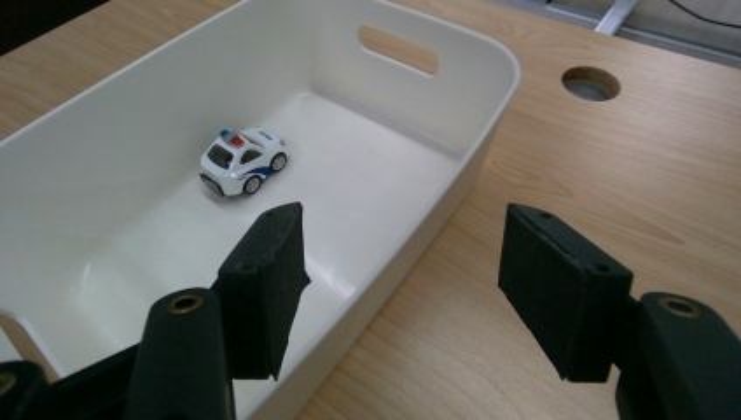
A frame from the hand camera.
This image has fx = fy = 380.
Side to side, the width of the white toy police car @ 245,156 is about 4.4 cm.
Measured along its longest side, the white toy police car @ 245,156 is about 6.2 cm.
